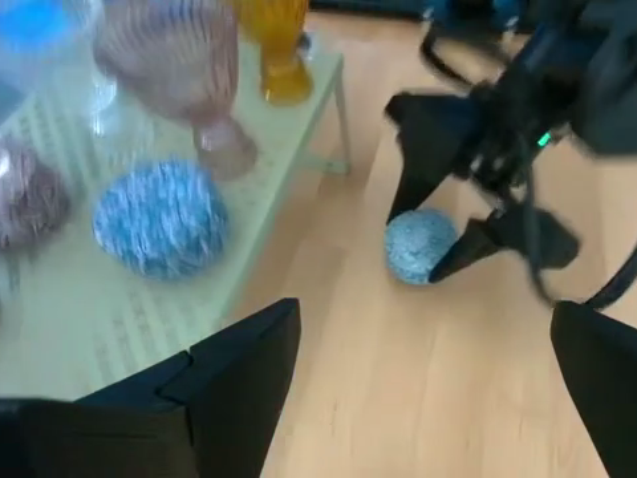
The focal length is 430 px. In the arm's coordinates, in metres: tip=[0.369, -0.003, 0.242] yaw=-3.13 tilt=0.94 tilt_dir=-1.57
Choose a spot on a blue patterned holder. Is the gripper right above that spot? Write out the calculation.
Blue patterned holder: pixel (161, 211)
Where the gripper would land: (400, 455)
Error right in the picture ≈ -0.123 m
Error up in the picture ≈ 0.088 m
Picture right, in the arm's axes = (cos(yaw), sin(yaw)) = (cos(-3.13), sin(-3.13)) = (-1.000, -0.012)
Picture up, in the arm's axes = (-sin(yaw), cos(yaw)) = (0.012, -1.000)
Move = error right · picture right + error up · picture up = -0.123 · (-1.000, -0.012) + 0.088 · (0.012, -1.000) = (0.124, -0.087) m
Target = tip + move = (0.369, -0.003) + (0.124, -0.087) = (0.493, -0.090) m
Length of the move = √(0.124² + (-0.087)²) = 0.151 m
Lined up (within 0.02 m)? 0.151 ≥ 0.02, so no
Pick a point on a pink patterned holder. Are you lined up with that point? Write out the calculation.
Pink patterned holder: pixel (13, 205)
Where the gripper would land: (400, 455)
Error right in the picture ≈ -0.206 m
Error up in the picture ≈ 0.097 m
Picture right, in the arm's axes = (cos(yaw), sin(yaw)) = (cos(-3.13), sin(-3.13)) = (-1.000, -0.012)
Picture up, in the arm's axes = (-sin(yaw), cos(yaw)) = (0.012, -1.000)
Move = error right · picture right + error up · picture up = -0.206 · (-1.000, -0.012) + 0.097 · (0.012, -1.000) = (0.207, -0.095) m
Target = tip + move = (0.369, -0.003) + (0.207, -0.095) = (0.576, -0.098) m
Length of the move = √(0.207² + (-0.095)²) = 0.228 m
Lined up (within 0.02 m)? 0.228 ≥ 0.02, so no
